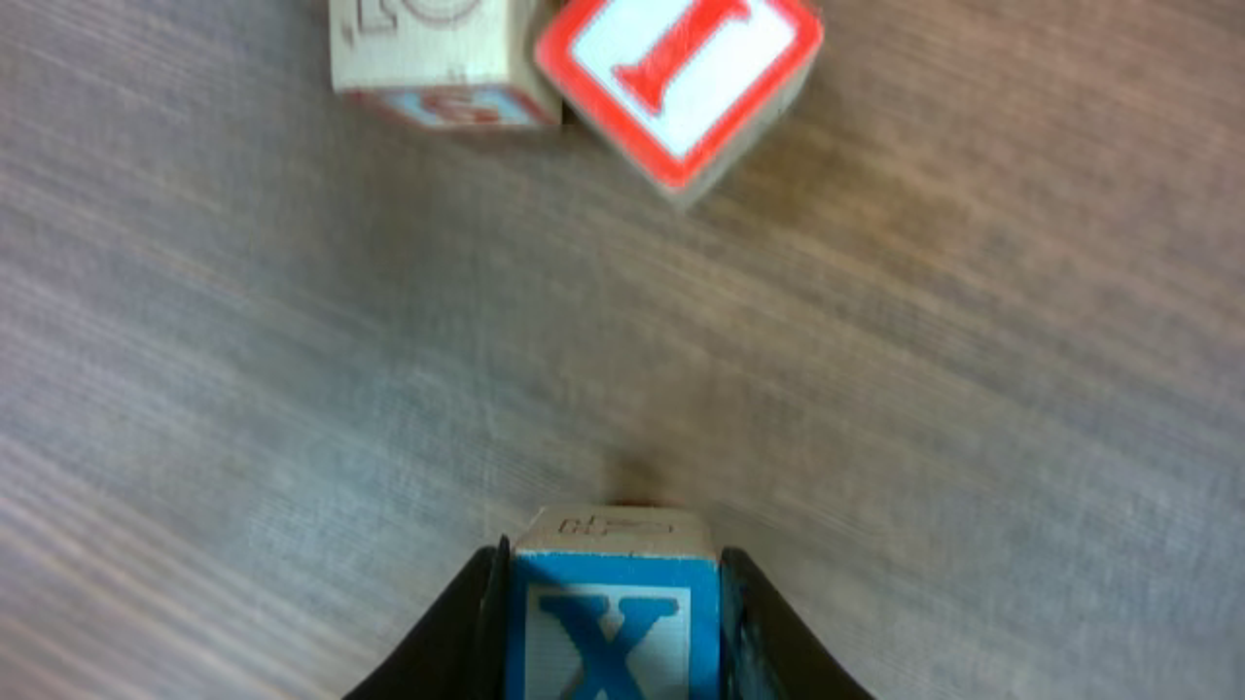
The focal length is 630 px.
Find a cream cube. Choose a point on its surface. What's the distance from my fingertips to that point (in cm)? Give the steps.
Where the fingertips would meet: pixel (615, 579), depth: about 9.5 cm
Cream cube: pixel (432, 57), depth: about 9.2 cm
Forward = object depth - fingertip depth = 9.2 - 9.5 = -0.3 cm
Right of the fingertips: about -2.7 cm
Down from the fingertips: about -7.7 cm
Total distance = sqrt(forward^2 + right^2 + down^2) = sqrt((-0.3)^2 + (-2.7)^2 + (-7.7)^2) = 8.2 cm
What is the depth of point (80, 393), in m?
0.145
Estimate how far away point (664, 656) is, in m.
0.084
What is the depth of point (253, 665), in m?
0.147
